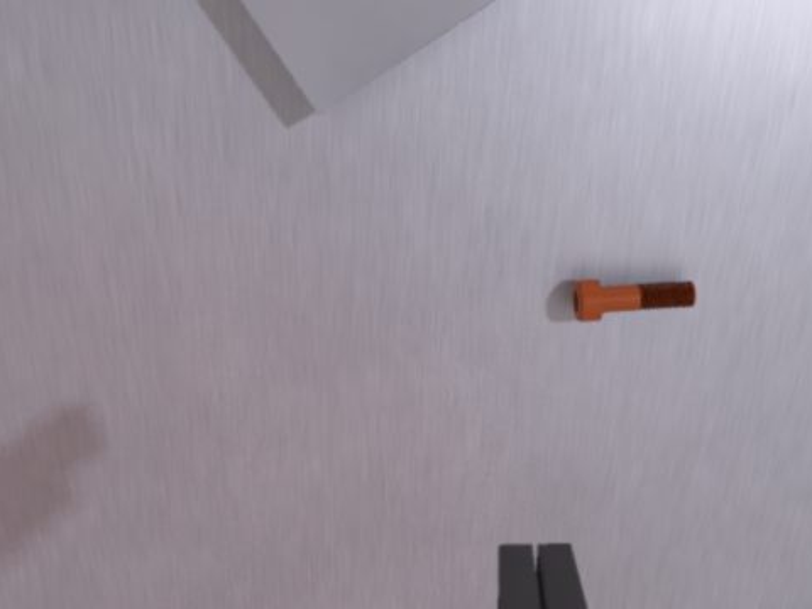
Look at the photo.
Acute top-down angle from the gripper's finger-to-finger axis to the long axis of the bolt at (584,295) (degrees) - 1°
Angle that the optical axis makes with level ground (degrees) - 68°
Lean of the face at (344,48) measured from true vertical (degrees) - 90°
